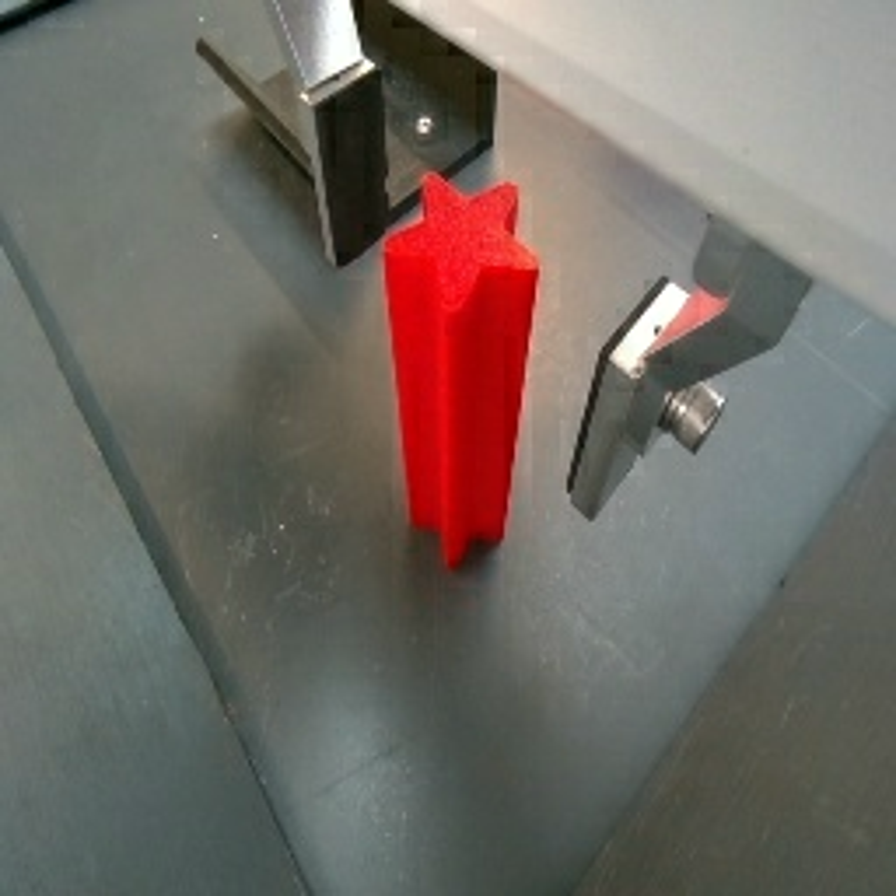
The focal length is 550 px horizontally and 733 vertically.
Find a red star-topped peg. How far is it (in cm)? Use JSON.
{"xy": [460, 281], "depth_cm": 11.7}
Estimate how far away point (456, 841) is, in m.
0.163
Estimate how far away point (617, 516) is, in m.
0.206
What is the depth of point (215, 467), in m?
0.220
